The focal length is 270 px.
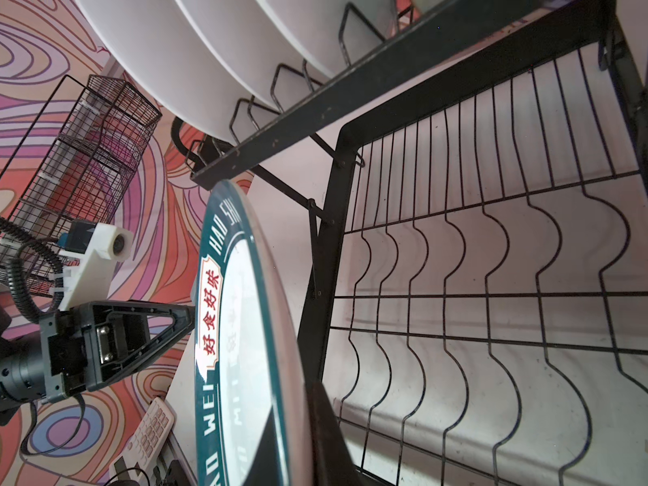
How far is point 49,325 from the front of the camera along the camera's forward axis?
0.190 metres

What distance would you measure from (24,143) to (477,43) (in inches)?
28.23

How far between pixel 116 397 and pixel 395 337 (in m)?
0.661

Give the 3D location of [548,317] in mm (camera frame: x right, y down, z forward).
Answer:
(171, 54, 229)

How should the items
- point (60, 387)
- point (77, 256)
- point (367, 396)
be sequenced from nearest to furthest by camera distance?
point (60, 387), point (77, 256), point (367, 396)

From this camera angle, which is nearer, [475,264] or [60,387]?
[60,387]

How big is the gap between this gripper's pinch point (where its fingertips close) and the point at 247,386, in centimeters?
7.6

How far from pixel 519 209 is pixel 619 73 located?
119 millimetres

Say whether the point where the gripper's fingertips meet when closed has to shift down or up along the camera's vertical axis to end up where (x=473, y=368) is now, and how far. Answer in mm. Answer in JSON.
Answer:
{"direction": "down", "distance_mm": 49}

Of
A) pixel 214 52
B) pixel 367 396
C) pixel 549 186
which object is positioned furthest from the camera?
pixel 367 396

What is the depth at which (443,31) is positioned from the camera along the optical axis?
10.2cm

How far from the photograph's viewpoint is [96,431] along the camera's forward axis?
552 mm

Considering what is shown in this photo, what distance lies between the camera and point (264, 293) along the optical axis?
7.4 centimetres

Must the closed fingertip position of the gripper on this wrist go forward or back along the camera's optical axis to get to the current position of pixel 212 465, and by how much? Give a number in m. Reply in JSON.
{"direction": "forward", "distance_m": 0.072}

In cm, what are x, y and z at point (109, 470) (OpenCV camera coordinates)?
(-49.0, 48.5, 57.0)

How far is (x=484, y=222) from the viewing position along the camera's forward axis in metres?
0.283

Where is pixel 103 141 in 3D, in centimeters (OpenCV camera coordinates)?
(-46.9, -20.1, 53.0)

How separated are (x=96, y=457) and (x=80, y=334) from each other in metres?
0.592

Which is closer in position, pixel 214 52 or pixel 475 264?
pixel 214 52

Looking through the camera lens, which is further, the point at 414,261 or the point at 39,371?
the point at 414,261

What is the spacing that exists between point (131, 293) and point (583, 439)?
0.743 m

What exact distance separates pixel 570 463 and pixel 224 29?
0.325 metres

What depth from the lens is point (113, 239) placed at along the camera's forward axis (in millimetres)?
243

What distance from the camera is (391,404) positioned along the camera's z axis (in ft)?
0.909

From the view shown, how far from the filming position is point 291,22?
111mm

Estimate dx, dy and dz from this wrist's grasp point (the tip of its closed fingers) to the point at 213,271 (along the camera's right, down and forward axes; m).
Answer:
(-0.066, -0.032, 0.087)

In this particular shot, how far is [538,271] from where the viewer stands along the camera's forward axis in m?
0.242
